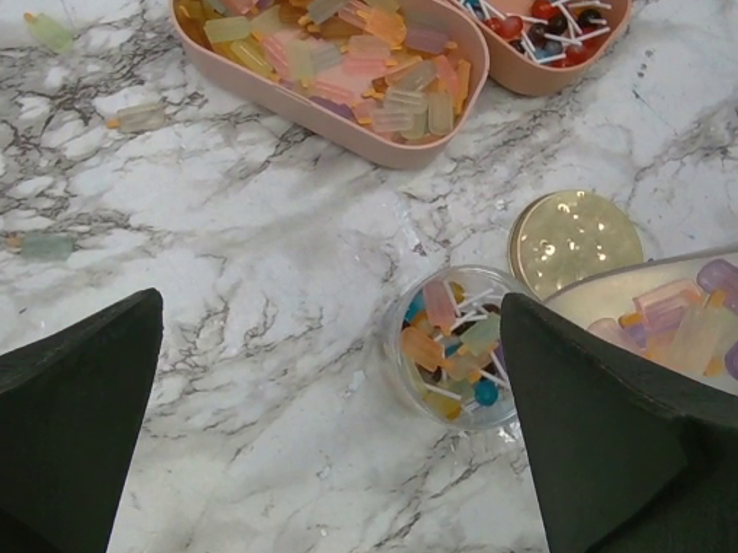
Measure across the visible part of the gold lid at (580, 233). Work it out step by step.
Real span ≈ 8.4 cm
Edge pixels: (508, 260), (628, 216)
Span in the image = sqrt((628 - 508)^2 + (260 - 216)^2) = 128 px
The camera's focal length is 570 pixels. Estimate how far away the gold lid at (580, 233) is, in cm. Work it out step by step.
Depth = focal length * real span / span in the image = 570 * 8.4 / 128 = 37.4 cm
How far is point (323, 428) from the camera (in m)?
0.33
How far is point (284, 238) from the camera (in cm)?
34.8
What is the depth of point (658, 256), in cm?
37.1
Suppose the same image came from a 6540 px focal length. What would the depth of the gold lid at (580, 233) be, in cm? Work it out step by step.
Depth = focal length * real span / span in the image = 6540 * 8.4 / 128 = 429.2 cm
